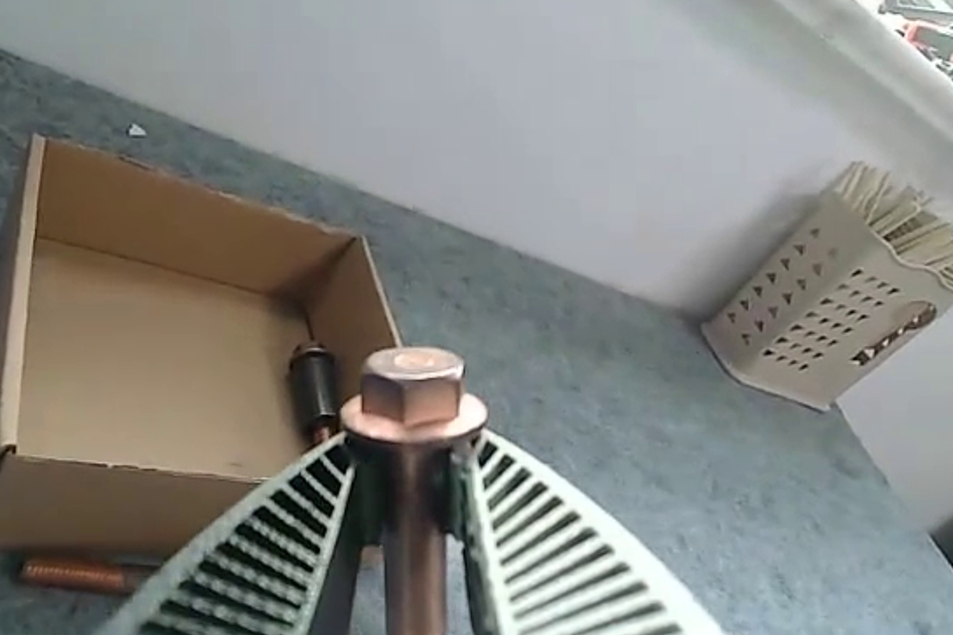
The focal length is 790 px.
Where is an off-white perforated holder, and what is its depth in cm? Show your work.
Pixel: (834, 300)
Opposite edges: (762, 390), (890, 249)
Size in the image = √((890 − 762)² + (390 − 249)²) = 190 px
Actual size ≈ 15.4 cm
Depth = focal length × actual size ÷ size in the image = 790 × 15.4 ÷ 190 = 64.0 cm
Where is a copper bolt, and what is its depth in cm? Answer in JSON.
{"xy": [415, 557], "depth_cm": 11.4}
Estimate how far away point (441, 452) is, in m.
0.109
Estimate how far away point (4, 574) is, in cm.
24.0
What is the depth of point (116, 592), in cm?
25.2
